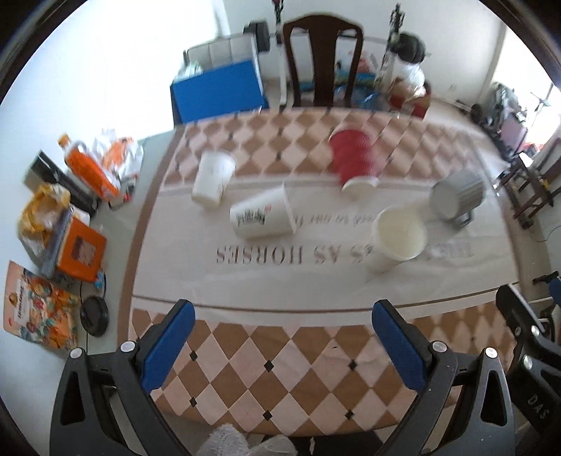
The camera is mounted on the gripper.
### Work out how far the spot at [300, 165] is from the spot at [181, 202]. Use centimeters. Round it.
around 26 cm

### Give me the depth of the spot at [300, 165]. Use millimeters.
around 432 mm

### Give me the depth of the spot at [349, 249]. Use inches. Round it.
around 14 in

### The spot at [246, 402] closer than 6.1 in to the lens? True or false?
false

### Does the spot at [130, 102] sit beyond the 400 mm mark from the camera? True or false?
true

